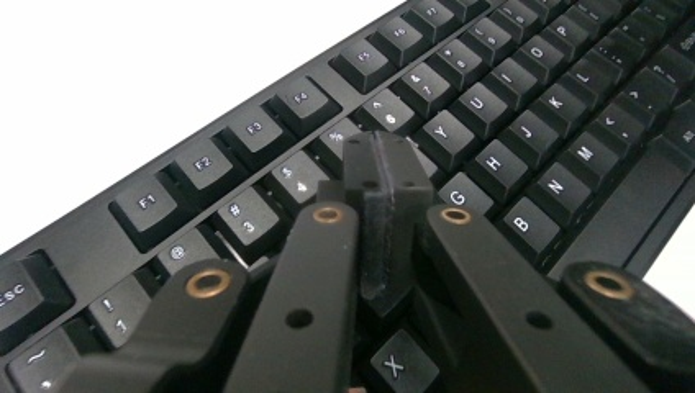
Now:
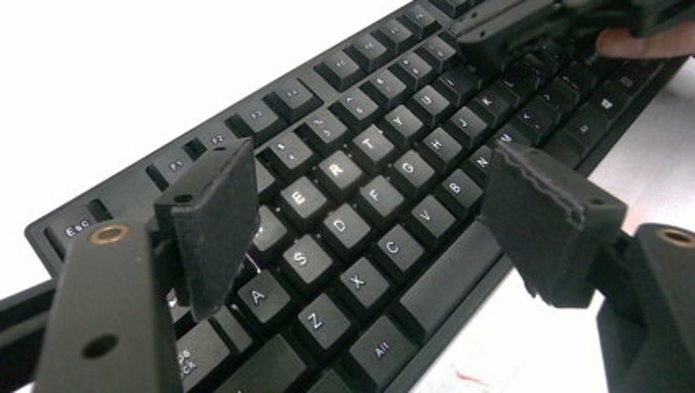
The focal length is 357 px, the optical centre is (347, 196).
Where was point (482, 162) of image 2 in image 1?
[556, 187]
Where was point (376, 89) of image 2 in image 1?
[410, 89]
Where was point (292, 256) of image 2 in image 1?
hidden
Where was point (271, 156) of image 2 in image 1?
[274, 185]
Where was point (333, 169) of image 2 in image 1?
hidden
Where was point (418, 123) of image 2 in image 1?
[468, 135]
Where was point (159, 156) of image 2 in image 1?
[125, 188]
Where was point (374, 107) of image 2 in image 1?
[409, 114]
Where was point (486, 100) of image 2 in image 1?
[554, 101]
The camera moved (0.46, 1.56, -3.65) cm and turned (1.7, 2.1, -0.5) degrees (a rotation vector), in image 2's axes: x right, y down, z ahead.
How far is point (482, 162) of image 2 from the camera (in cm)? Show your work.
In image 1: (556, 187)
Lens distortion: small
Without the rotation = (556, 187) rotated by (-1.7, -2.1, 0.5) degrees = (539, 199)
Parallax in x = 539 - 482 = 57 px
Pixels from centre = 539 - 347 = 192 px
Depth = (focal length * move right - pixels from centre * move ahead) / parallax = (357 * 0.46 - 192 * (-3.65)) / 57 = (164.22 - (-700.8)) / 57 = 865.02 / 57 = 15.2 cm
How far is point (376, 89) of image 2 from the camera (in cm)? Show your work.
In image 1: (410, 89)
Lens distortion: small
Without the rotation = (410, 89) rotated by (-1.7, -2.1, 0.5) degrees = (397, 102)
Parallax in x = 397 - 376 = 21 px
Pixels from centre = 397 - 347 = 50 px
Depth = (focal length * move right - pixels from centre * move ahead) / parallax = (357 * 0.46 - 50 * (-3.65)) / 21 = (164.22 - (-182.5)) / 21 = 346.72 / 21 = 16.5 cm
